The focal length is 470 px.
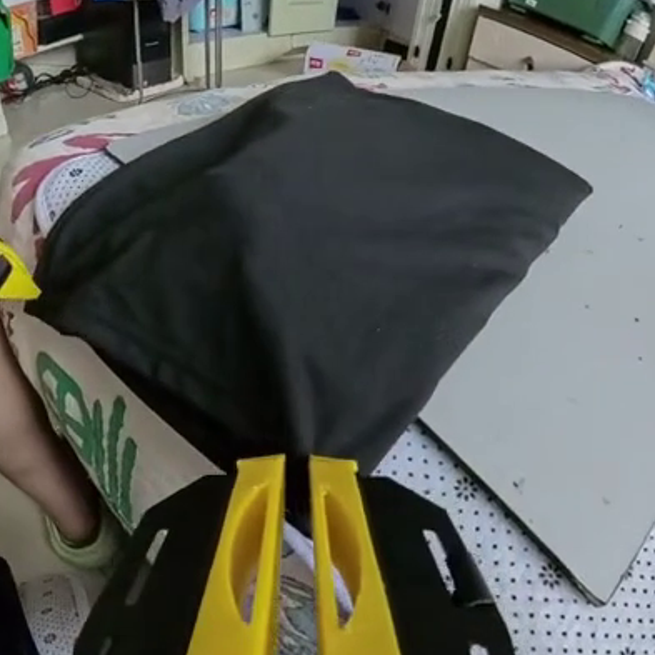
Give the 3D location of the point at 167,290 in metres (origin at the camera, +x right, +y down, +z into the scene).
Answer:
(-0.091, -0.024, 0.266)

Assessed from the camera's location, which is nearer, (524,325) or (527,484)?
(527,484)

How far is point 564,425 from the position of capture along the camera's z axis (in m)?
0.26

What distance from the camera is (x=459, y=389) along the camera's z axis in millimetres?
266

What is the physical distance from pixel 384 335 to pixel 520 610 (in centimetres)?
15.9

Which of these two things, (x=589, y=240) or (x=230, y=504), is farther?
(x=589, y=240)

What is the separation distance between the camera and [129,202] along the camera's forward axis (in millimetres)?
342

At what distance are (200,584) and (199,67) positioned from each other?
2.75 m

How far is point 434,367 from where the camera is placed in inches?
9.98

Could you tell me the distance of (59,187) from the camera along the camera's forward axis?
387 mm

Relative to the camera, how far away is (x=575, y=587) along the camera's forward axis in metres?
0.20

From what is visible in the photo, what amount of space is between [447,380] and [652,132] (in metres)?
1.12

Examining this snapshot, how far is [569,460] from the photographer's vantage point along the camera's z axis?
244 millimetres

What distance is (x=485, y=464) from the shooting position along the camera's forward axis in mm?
233

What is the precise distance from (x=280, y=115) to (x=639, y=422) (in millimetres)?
366

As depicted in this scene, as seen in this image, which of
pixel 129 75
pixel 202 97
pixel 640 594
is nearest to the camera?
pixel 640 594

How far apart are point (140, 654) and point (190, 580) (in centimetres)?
1.7

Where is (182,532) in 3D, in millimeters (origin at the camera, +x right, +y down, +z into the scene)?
(-29, 40, 84)

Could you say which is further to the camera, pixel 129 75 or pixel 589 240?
pixel 129 75

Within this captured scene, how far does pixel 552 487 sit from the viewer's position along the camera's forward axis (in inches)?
9.05

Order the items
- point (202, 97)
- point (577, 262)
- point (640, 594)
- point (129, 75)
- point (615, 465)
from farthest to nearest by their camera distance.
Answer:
point (129, 75)
point (202, 97)
point (577, 262)
point (615, 465)
point (640, 594)

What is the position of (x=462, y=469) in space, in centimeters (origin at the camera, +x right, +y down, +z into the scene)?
(7.2, 7.1, 23.3)

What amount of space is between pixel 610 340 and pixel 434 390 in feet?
0.59
